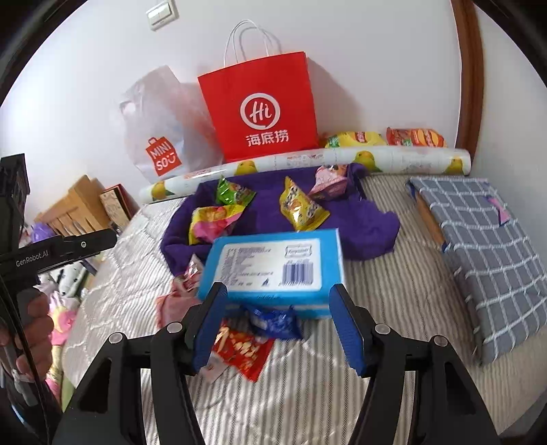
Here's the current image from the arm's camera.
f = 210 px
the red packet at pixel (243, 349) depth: 19.1cm.
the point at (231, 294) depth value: 20.3cm.
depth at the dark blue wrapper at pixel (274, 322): 19.1cm.
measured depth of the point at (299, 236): 23.9cm.
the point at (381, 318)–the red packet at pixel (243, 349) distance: 15.6cm.
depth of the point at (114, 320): 25.6cm.
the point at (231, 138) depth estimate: 44.1cm.
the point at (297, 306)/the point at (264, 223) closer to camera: The point at (297, 306).
